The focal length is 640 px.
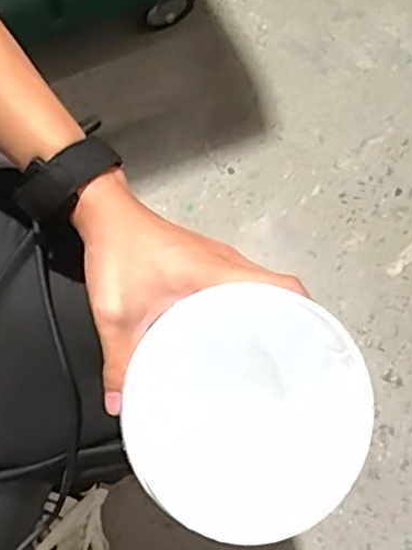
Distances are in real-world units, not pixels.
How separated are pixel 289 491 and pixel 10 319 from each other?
21.7 cm

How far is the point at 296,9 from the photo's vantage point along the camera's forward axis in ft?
3.388

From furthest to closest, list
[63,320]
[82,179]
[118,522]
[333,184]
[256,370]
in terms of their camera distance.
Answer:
[333,184], [118,522], [63,320], [82,179], [256,370]

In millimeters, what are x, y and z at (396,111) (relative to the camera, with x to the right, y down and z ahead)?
(300, -258, 1005)

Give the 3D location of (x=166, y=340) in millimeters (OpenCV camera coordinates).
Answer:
(-21, 34, 332)

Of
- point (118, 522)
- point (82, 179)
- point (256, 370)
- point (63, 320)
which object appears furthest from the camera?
point (118, 522)

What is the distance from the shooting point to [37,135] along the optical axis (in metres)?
0.363

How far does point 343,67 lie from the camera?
40.06 inches

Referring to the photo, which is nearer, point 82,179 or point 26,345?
point 82,179

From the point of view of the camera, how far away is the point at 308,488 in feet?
1.064

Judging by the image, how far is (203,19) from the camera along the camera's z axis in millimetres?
1031

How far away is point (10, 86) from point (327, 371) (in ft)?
0.769

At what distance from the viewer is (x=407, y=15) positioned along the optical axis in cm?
101.0

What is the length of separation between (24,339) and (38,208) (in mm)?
99

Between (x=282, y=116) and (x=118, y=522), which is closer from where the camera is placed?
(x=118, y=522)

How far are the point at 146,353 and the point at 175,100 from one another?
29.01 inches

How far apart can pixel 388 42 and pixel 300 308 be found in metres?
0.826

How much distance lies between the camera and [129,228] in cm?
36.9

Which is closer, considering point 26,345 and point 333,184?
point 26,345

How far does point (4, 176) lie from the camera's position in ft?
1.565

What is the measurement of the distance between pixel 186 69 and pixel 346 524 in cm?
71.1

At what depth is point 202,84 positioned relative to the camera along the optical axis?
3.304 feet

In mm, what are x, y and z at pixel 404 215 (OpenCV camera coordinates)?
(302, -91, 968)
